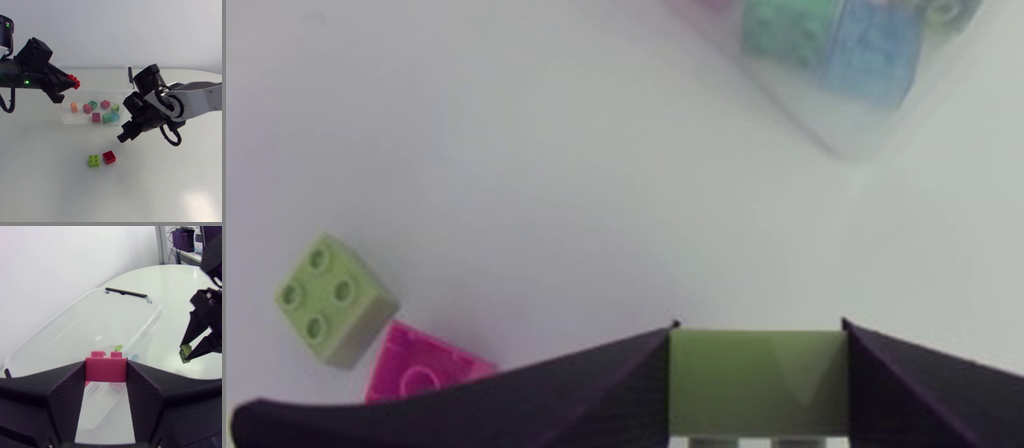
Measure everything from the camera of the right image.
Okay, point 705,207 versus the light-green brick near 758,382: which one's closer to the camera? The light-green brick near 758,382.
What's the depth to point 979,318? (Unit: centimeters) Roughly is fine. Approx. 18 centimeters.
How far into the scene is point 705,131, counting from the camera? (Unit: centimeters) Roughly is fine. Approx. 21 centimeters.
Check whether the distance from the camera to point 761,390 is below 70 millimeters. No.
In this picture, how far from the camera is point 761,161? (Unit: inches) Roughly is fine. Approx. 8 inches.
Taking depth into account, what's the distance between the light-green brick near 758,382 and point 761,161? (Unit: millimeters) Approx. 122 millimeters.
